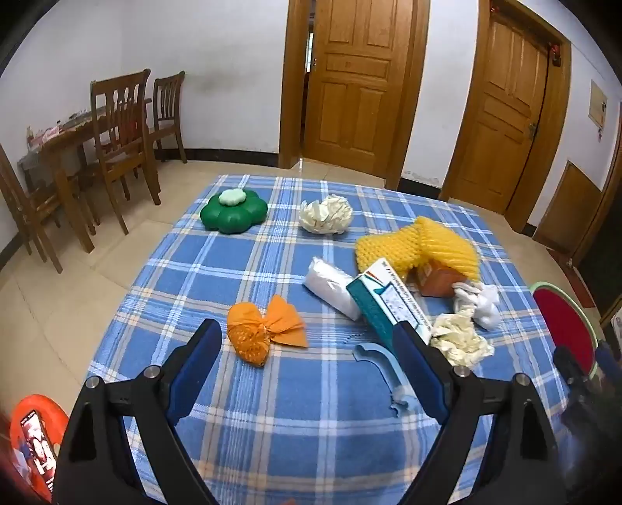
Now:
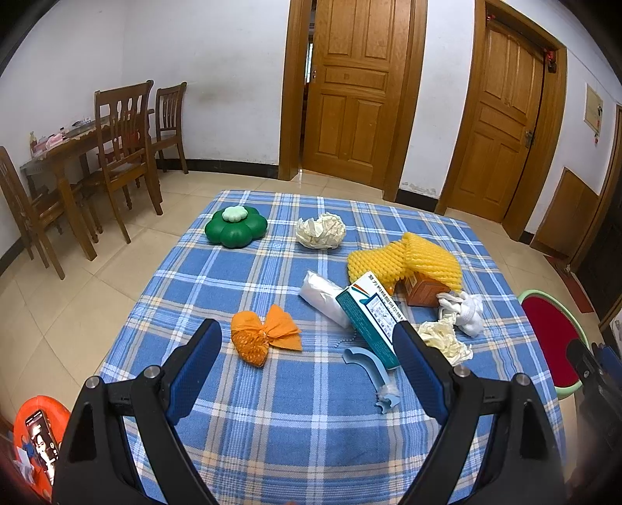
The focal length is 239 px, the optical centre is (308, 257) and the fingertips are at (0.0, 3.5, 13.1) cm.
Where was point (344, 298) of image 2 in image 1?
[356, 287]
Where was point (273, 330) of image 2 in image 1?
[275, 325]
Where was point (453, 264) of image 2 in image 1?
[471, 252]
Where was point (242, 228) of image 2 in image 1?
[241, 212]
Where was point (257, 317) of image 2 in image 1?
[257, 309]
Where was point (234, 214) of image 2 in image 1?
[232, 197]
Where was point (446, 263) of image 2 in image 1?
[463, 250]
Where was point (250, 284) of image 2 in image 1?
[248, 273]
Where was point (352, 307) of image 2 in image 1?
[365, 297]
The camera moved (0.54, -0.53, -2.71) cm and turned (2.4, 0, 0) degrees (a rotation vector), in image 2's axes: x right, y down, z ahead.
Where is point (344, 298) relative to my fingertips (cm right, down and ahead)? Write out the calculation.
In image 1: (356, 287)
Lens distortion: small
Without the rotation = (356, 287) rotated by (-2.4, 0, 0) degrees = (356, 297)
Parallax in x = 356 - 344 = 12 px
Pixels from centre = 356 - 308 = 48 px
Depth = (focal length * move right - pixels from centre * move ahead) / parallax = (239 * 0.54 - 48 * (-2.71)) / 12 = (129.06 - (-130.08)) / 12 = 259.14 / 12 = 21.6 cm
Right of the camera ≈ 3.4 cm
Down from the camera ≈ 3.8 cm
Offset = (right, down, depth) - fingertips = (3.4, 3.8, 21.6) - (0.0, 3.5, 13.1) = (3.4, 0.3, 8.5) cm
Would the fingertips close on that exact spot? no
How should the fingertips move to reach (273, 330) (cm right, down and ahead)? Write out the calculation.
In image 1: (275, 325)
Lens distortion: small
Without the rotation = (275, 325) rotated by (-2.4, 0, 0) degrees = (275, 336)
Parallax in y = 336 - 330 = 6 px, too small to triangulate
Depth ≈ 22.1 cm
Right of the camera ≈ -3.3 cm
Down from the camera ≈ 7.1 cm
Offset = (right, down, depth) - fingertips = (-3.3, 7.1, 22.1) - (0.0, 3.5, 13.1) = (-3.3, 3.6, 9.0) cm
Would the fingertips close on that exact spot? no
